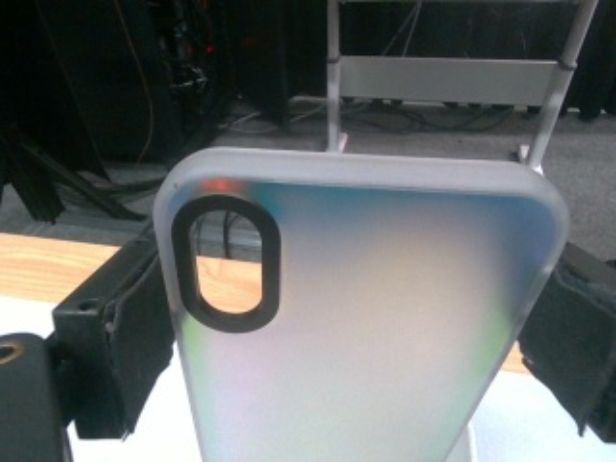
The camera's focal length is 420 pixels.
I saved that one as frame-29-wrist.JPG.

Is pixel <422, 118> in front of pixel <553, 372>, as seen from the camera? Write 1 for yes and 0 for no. 0
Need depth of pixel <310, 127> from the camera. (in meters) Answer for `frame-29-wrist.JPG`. Estimated at 1.92 m.
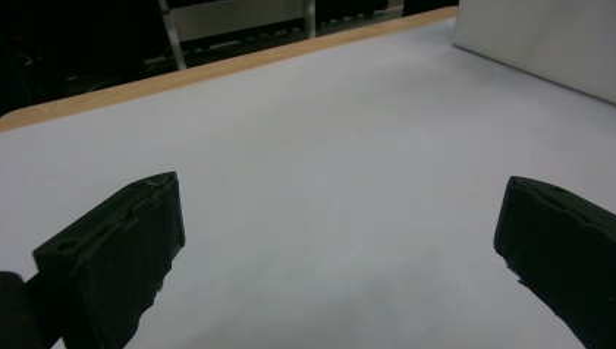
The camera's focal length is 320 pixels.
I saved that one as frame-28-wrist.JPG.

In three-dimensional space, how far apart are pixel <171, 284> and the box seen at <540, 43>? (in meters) Straight line: 0.43 m.
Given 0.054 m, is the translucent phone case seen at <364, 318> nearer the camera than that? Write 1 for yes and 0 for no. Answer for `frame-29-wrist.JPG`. 0
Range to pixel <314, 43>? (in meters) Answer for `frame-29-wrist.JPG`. Maybe 1.78 m.
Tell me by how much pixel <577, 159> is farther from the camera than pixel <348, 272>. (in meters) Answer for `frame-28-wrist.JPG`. The gap is 0.07 m.
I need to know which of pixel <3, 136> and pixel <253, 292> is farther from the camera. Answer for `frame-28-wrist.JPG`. Pixel <3, 136> lies farther out.
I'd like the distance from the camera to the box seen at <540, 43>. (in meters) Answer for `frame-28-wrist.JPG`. Approximately 0.35 m.
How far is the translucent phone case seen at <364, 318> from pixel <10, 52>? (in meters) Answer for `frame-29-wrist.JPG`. Roughly 1.48 m.
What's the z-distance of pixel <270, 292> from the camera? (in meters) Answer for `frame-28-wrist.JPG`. 0.18 m.
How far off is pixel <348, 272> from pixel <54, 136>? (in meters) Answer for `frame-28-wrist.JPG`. Somewhere around 0.31 m.
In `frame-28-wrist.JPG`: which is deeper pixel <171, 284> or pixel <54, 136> That would be pixel <54, 136>.
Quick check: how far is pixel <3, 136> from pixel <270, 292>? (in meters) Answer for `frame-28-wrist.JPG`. That's roughly 0.32 m.
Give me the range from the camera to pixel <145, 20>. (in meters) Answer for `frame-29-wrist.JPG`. It's about 1.24 m away.
